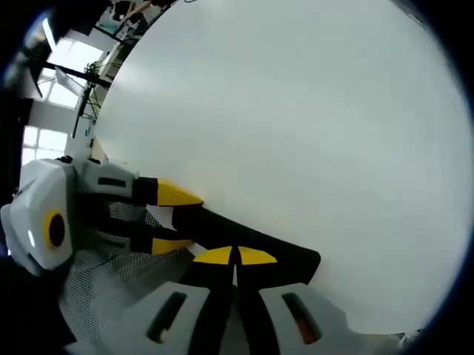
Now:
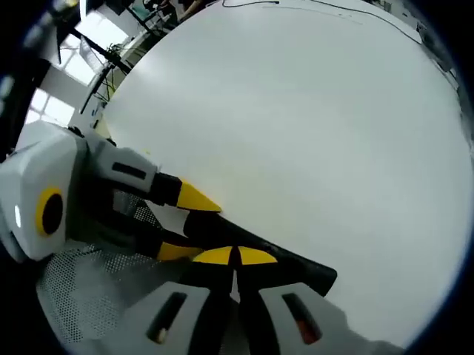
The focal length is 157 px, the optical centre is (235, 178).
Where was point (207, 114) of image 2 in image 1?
[181, 112]
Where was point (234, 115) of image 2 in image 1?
[204, 109]
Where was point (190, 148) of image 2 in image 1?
[171, 148]
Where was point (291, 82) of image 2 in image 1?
[255, 64]
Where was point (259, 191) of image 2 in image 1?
[235, 179]
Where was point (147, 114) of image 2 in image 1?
[131, 123]
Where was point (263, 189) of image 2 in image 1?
[238, 176]
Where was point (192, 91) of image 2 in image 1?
[166, 93]
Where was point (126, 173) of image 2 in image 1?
[111, 184]
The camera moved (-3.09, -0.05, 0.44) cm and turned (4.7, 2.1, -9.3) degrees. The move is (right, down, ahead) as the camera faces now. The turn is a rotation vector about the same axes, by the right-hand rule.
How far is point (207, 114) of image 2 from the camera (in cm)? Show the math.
Same point in image 1: (181, 112)
Lens distortion: too large to triangulate
Depth by eye ≈ 19.9 cm
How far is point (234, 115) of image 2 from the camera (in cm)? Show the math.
Same point in image 1: (204, 109)
Lens distortion: too large to triangulate
Depth by eye ≈ 18.2 cm
